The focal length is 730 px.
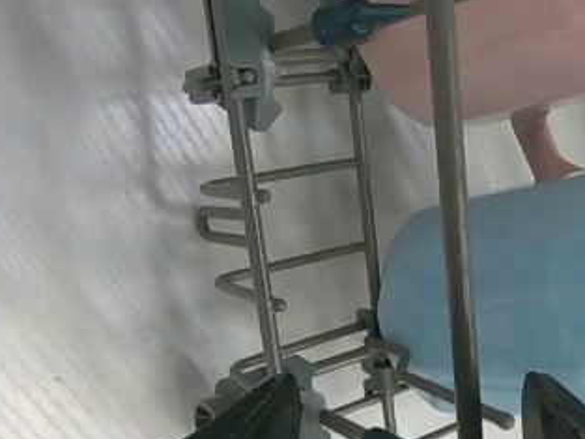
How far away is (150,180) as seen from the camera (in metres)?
0.259

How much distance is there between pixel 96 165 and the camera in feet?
0.825

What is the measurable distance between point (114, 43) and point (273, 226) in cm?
8.0

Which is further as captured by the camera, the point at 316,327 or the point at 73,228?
the point at 316,327

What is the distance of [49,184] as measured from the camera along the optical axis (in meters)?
0.246

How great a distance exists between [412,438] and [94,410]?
13.9cm

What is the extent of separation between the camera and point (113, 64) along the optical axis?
9.87 inches

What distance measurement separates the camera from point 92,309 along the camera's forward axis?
0.256 m

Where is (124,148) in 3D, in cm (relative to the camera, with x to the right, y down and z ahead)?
(-5.4, -2.3, 25.5)

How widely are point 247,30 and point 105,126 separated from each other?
7.5 centimetres

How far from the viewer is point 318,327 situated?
0.297 metres

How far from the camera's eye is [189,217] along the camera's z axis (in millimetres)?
267

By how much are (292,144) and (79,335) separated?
0.319 feet

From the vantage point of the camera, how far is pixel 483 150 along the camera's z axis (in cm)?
31.8

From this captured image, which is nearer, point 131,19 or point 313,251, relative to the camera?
point 131,19

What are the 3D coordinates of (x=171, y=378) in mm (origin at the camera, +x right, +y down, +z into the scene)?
(-44, 57, 271)

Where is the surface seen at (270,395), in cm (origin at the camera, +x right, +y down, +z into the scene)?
(-0.4, 3.1, 13.1)

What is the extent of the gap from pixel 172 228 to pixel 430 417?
0.148 metres

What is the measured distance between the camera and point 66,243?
0.821 feet

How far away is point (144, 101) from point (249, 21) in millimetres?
71

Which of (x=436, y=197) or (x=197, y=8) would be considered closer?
(x=197, y=8)
